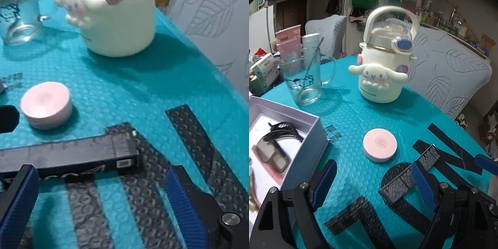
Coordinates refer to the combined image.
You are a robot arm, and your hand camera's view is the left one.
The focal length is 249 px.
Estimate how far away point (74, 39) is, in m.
0.354
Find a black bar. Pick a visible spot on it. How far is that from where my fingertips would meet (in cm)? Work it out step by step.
Where the fingertips would meet: pixel (105, 171), depth ≈ 12.9 cm
Black bar: pixel (68, 156), depth ≈ 18.9 cm
Forward = object depth - fingertip depth = 18.9 - 12.9 = 6.0 cm
Right of the fingertips ≈ -2.8 cm
Down from the fingertips ≈ 0.5 cm
Total distance = sqrt(forward^2 + right^2 + down^2) = sqrt(6.0^2 + (-2.8)^2 + 0.5^2) = 6.6 cm
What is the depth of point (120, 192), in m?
0.183
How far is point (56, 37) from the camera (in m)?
0.370
